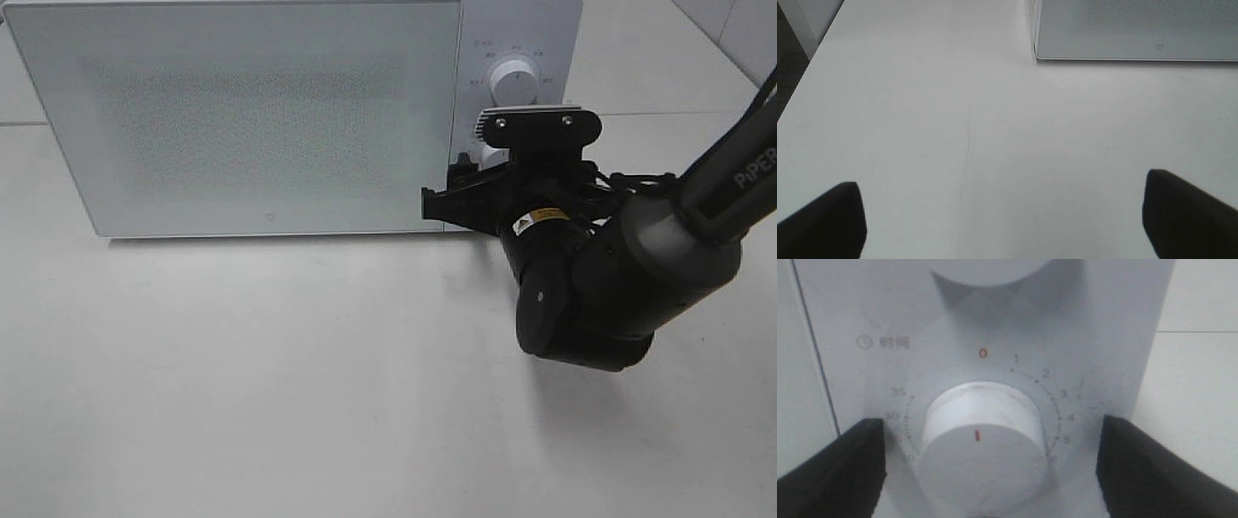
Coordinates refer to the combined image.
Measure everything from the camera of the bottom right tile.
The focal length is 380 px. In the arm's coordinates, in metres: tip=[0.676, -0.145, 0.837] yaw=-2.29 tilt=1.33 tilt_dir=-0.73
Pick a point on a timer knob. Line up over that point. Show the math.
Timer knob: pixel (981, 445)
Spot straight below the gripper: (990, 444)
Gap right in the picture ≈ -0.003 m
Gap up in the picture ≈ -0.008 m
Picture right, in the arm's axes = (cos(yaw), sin(yaw)) = (cos(-2.29), sin(-2.29)) = (-0.659, -0.752)
Picture up, in the arm's axes = (-sin(yaw), cos(yaw)) = (0.752, -0.659)
Move = gap right * picture right + gap up * picture up = -0.003 * (-0.659, -0.752) + (-0.008) * (0.752, -0.659) = (-0.004, 0.008) m
Goal = tip + move = (0.676, -0.145) + (-0.004, 0.008) = (0.672, -0.137) m
Distance to move = sqrt((-0.004)^2 + 0.008^2) = 0.009 m
Lined up already (within 0.02 m)? 0.009 < 0.02, so yes
